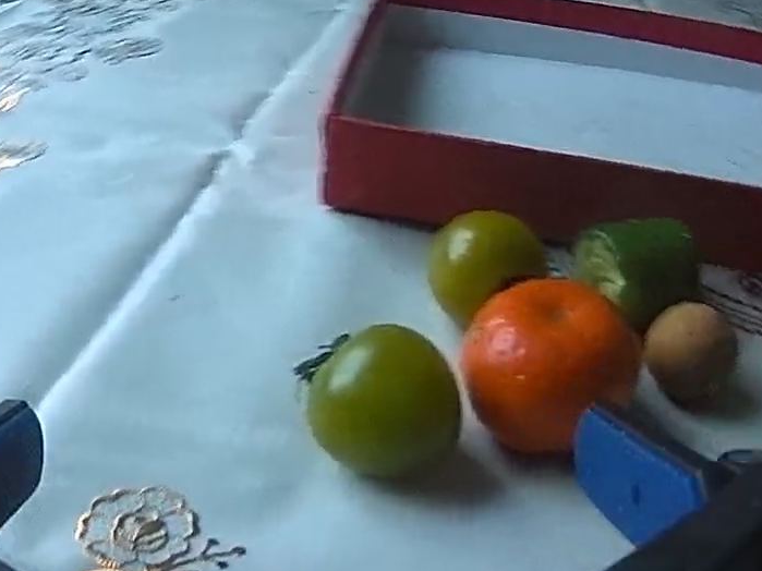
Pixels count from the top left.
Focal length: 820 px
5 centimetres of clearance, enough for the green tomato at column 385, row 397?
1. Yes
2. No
1.
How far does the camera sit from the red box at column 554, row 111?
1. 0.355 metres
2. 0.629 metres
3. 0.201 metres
1.
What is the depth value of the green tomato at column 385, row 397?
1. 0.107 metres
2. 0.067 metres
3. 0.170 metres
3.
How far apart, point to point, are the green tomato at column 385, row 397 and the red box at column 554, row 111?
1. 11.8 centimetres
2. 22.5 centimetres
2.
